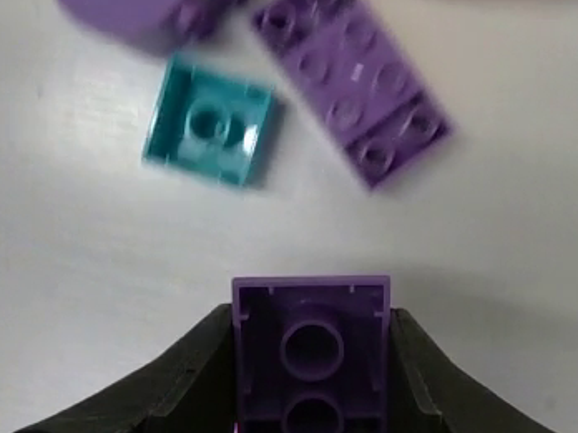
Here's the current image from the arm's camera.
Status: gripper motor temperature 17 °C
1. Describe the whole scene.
A dark gripper at the bottom holds a purple plastic brick with its hollow, tubed side showing. Beyond it, a small teal square brick and more purple pieces lie on a pale, slightly shiny surface. The pieces in the background look a little blurry.
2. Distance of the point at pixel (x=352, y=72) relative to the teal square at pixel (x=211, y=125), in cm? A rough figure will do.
As the crow flies, the teal square at pixel (x=211, y=125) to the point at pixel (x=352, y=72) is 4 cm.
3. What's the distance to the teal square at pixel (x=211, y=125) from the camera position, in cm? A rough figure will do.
The camera sees the teal square at pixel (x=211, y=125) at a depth of 20 cm.
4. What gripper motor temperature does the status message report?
17 °C
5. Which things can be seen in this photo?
A teal square brick, some purple plastic pieces and dark gripper fingers are seen on or above a pale surface.
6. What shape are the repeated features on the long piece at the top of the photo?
Round, circular shapes
